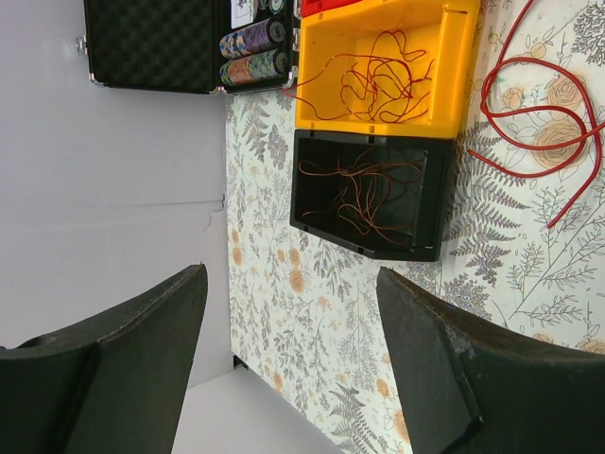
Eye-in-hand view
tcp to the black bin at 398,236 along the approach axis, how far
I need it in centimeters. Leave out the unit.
17.8
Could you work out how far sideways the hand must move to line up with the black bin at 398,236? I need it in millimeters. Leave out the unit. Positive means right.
116
